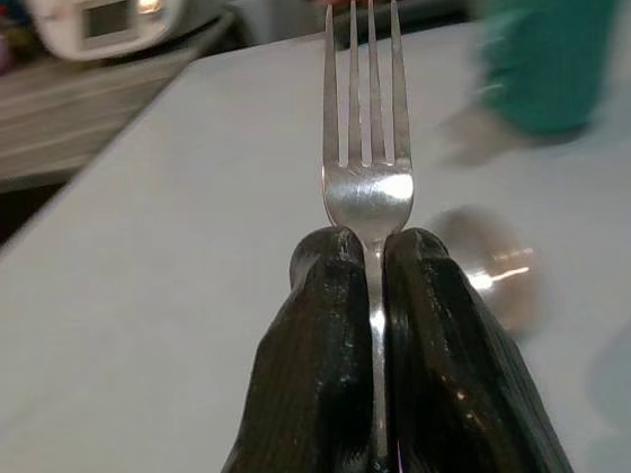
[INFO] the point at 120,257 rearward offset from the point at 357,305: 22.2 cm
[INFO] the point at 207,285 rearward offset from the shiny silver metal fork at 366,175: 13.5 cm
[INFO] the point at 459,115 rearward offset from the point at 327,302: 26.6 cm
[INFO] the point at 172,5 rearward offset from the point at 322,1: 16.7 cm
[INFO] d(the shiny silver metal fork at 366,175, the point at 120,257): 22.5 cm
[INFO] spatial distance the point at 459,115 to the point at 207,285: 21.9 cm
